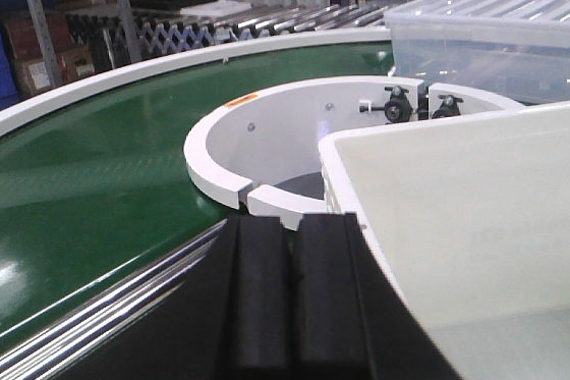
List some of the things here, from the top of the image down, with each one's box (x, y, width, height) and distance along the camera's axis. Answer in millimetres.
metal roller conveyor: [315, 5, 63, 26], 2316 mm
metal roller conveyor: [214, 5, 67, 23], 2691 mm

